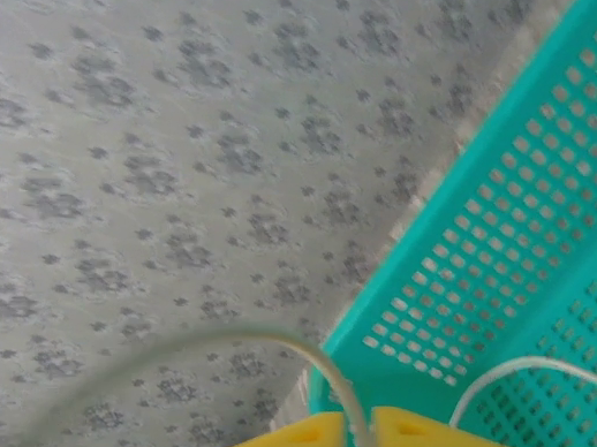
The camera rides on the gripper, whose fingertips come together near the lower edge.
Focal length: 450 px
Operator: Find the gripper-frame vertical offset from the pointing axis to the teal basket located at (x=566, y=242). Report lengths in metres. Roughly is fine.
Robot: down by 0.04
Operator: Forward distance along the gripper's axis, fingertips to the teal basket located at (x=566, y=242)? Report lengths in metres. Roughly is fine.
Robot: 0.18
